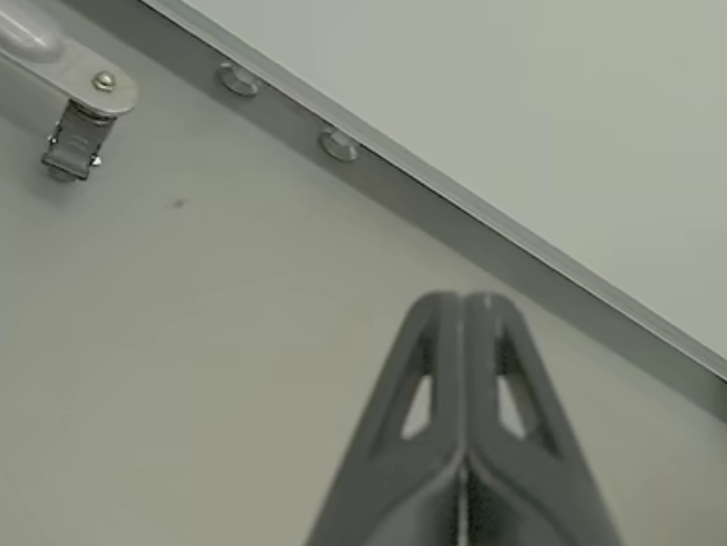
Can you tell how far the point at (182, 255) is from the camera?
about 28.0 inches
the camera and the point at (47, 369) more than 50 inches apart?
no
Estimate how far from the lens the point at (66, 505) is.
about 21.7 inches
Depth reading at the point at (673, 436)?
about 34.3 inches
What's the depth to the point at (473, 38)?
about 27.8 inches
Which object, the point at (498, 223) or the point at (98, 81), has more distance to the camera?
the point at (498, 223)
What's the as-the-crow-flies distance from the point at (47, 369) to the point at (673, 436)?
about 23.1 inches
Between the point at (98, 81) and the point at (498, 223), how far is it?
about 13.8 inches
